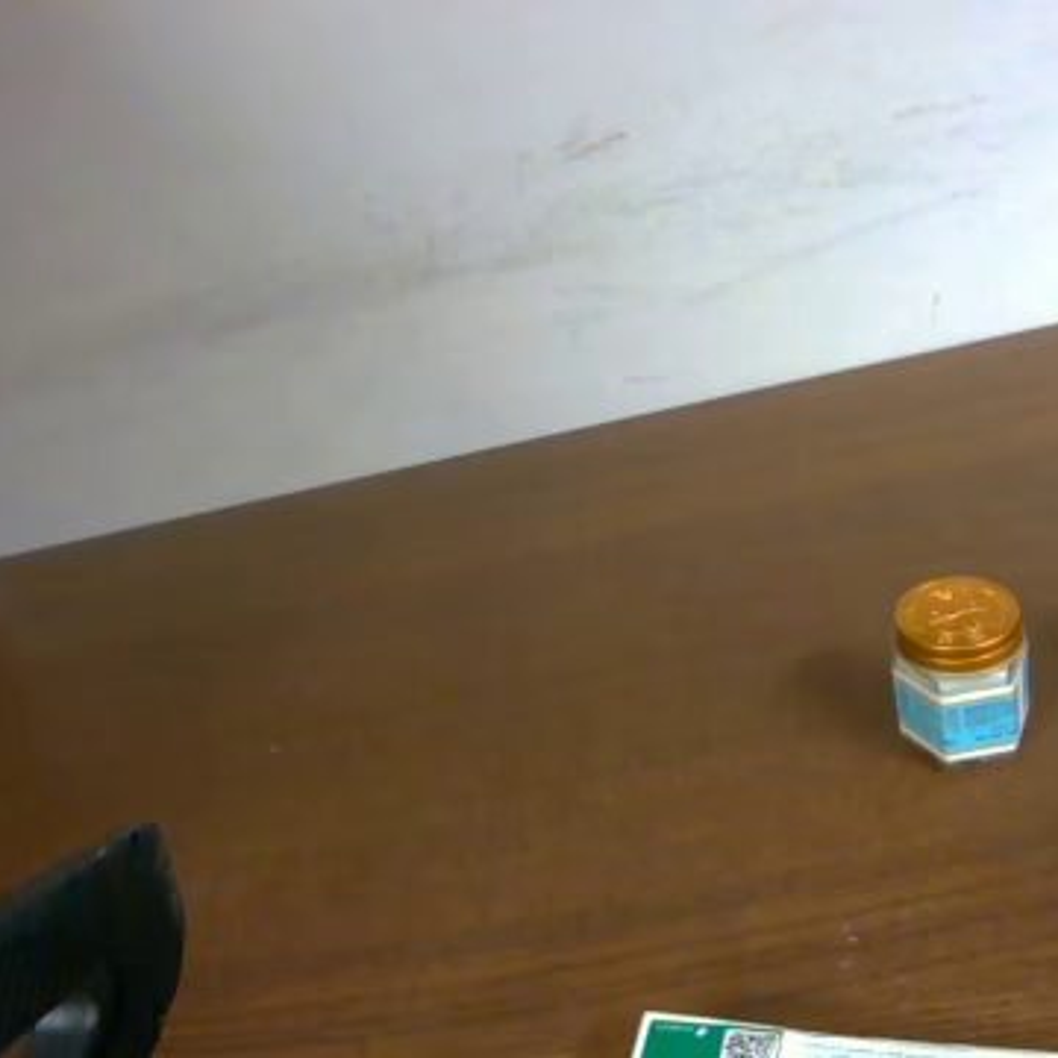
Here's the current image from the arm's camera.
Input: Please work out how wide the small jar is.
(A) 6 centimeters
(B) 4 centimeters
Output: (B)
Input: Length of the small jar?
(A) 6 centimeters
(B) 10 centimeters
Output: (A)
